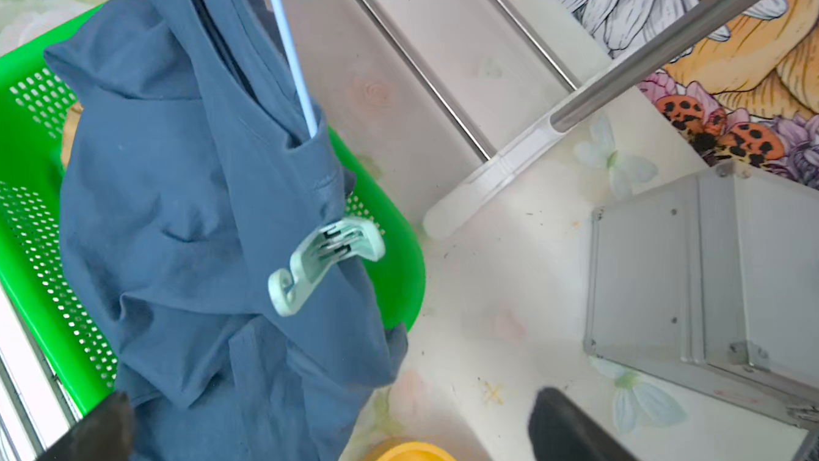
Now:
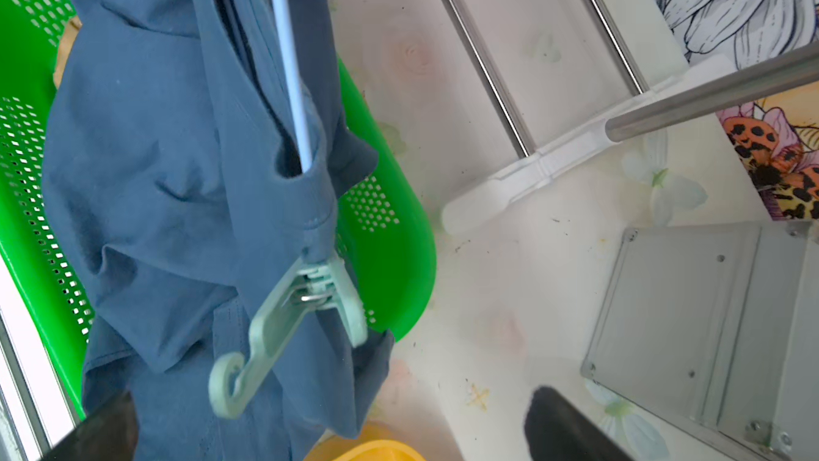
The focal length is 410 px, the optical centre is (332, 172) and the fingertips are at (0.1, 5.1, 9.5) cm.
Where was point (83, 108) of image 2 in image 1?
[92, 176]
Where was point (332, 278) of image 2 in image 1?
[349, 229]
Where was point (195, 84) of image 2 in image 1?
[189, 136]
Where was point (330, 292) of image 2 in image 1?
[349, 241]
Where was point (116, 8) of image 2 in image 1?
[113, 87]
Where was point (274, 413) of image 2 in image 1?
[299, 426]
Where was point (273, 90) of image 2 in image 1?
[274, 100]
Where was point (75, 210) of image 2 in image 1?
[92, 267]
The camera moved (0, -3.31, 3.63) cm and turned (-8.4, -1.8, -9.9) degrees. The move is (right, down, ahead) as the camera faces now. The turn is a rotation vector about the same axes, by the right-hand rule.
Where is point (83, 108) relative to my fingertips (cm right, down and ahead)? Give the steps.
In image 1: (92, 176)
Lens distortion: small, but non-square pixels can throw off triangulation
Estimated depth ≈ 26.5 cm
Right of the camera ≈ -16.0 cm
Down from the camera ≈ -3.9 cm
Offset = (right, down, depth) - fingertips = (-16.0, -3.9, 26.5) - (0.1, 5.1, 9.5) = (-16.1, -9.0, 17.0) cm
Between the fingers? no
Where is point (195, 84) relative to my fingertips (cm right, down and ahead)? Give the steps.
In image 1: (189, 136)
Lens distortion: small, but non-square pixels can throw off triangulation
Estimated depth ≈ 26.2 cm
Right of the camera ≈ -8.7 cm
Down from the camera ≈ -5.2 cm
Offset = (right, down, depth) - fingertips = (-8.7, -5.2, 26.2) - (0.1, 5.1, 9.5) = (-8.8, -10.3, 16.7) cm
Between the fingers? no
